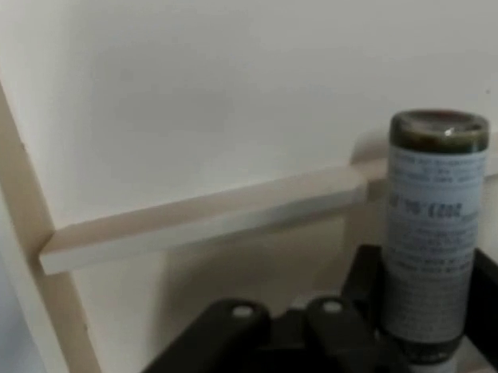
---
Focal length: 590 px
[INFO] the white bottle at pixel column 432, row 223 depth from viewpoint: 14 cm
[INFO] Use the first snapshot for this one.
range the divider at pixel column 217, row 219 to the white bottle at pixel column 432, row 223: 6 cm
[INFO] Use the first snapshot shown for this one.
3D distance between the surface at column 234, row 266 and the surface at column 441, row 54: 9 cm
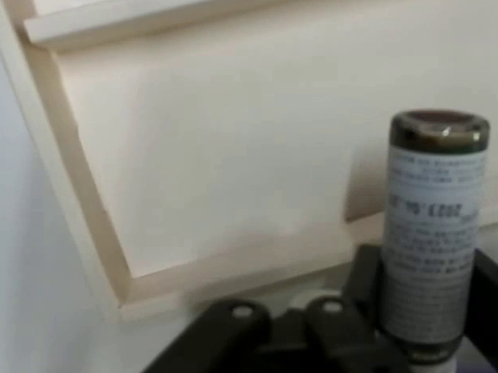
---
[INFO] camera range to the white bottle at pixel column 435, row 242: 14 cm
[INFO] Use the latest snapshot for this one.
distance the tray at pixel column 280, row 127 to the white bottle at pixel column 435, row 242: 9 cm
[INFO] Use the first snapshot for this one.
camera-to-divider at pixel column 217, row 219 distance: 16 cm
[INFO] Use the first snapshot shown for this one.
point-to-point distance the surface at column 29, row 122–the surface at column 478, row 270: 13 cm
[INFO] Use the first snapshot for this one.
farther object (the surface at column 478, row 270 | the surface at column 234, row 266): the surface at column 234, row 266
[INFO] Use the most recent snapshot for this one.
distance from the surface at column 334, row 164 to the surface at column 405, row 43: 5 cm
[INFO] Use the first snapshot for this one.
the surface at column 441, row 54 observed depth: 18 cm
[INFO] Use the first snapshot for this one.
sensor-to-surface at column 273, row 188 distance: 18 cm
